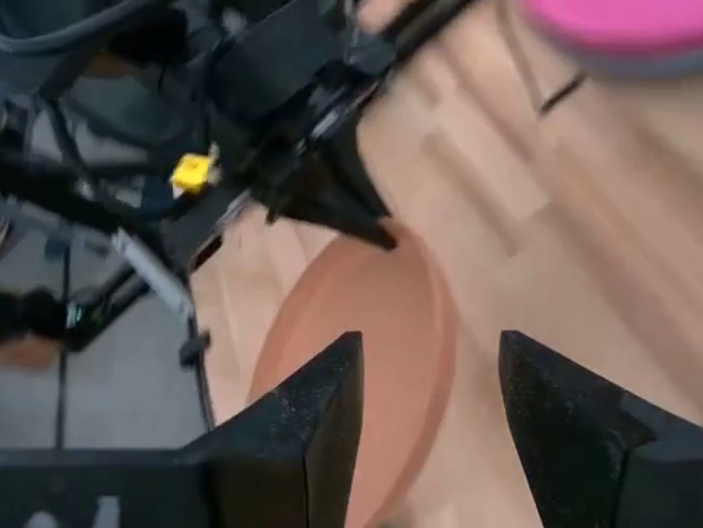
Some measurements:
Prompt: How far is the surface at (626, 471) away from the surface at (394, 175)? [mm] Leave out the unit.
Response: 539

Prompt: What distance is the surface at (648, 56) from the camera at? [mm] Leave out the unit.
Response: 249

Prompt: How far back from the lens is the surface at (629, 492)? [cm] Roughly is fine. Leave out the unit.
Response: 6

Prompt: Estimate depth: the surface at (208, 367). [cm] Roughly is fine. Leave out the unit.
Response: 64

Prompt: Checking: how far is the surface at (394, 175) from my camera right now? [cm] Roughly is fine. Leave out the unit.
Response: 58

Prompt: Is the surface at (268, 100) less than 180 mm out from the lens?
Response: No

